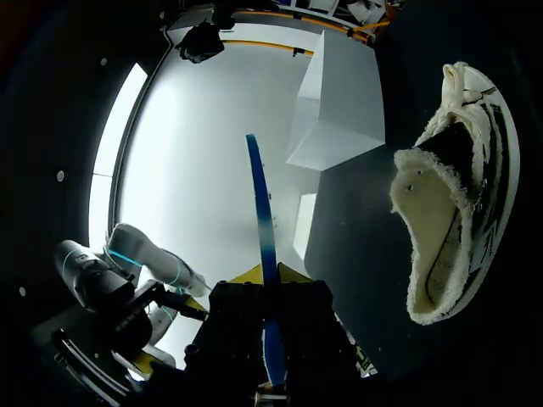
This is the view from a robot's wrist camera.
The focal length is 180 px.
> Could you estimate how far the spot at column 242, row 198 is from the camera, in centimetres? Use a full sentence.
The spot at column 242, row 198 sits 149.1 cm from the camera.
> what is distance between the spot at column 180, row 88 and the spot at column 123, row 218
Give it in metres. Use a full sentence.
The distance separating the spot at column 180, row 88 and the spot at column 123, row 218 is roughly 1.475 m.
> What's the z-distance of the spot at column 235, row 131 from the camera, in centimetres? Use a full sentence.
Seen from the camera, the spot at column 235, row 131 lies at a depth of 146.4 cm.
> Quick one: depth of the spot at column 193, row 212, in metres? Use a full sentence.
The spot at column 193, row 212 appears at a camera distance of 1.450 m.
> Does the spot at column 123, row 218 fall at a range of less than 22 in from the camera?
No
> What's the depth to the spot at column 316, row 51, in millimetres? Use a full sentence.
In camera coordinates, the spot at column 316, row 51 has a depth of 360 mm.
